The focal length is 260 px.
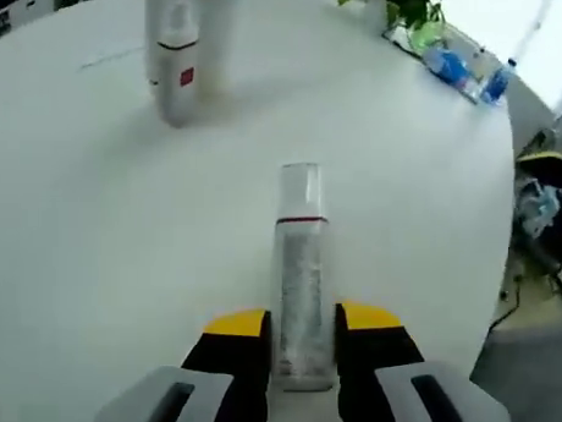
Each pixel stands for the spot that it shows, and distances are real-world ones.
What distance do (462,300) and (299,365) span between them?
19.8 centimetres

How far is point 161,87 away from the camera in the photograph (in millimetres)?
193

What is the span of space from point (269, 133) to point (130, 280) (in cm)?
18.3

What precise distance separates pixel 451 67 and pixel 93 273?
32.99 inches

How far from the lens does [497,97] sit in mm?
605

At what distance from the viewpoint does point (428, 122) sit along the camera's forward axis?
0.37 metres

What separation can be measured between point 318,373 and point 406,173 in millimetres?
250

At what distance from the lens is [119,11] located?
1.264ft

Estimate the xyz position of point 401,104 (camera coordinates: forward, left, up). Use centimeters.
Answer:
(37.4, -20.1, 17.6)

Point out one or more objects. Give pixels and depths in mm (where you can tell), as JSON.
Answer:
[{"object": "white table", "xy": [49, 213]}, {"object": "white tube-like bottle", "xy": [174, 29], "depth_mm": 148}, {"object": "red band", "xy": [302, 219]}]

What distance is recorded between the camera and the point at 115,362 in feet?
0.37

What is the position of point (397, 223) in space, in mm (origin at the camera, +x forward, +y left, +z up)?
(226, -109, -13)

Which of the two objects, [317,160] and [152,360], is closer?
[152,360]

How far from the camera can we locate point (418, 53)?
2.042ft

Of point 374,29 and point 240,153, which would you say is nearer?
point 240,153

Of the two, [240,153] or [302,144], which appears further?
[302,144]

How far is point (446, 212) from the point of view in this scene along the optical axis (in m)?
0.25

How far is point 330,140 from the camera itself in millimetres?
267
